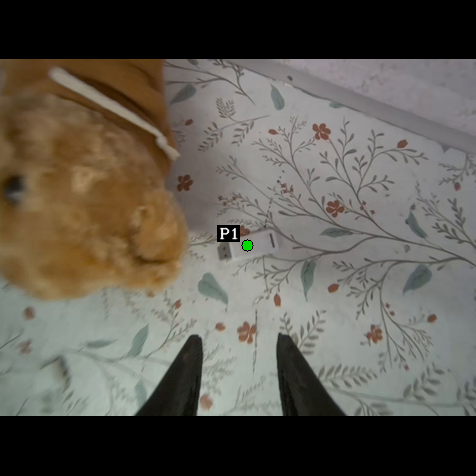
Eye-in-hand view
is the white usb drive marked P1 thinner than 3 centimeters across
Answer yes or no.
yes
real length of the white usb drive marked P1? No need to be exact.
6 centimeters
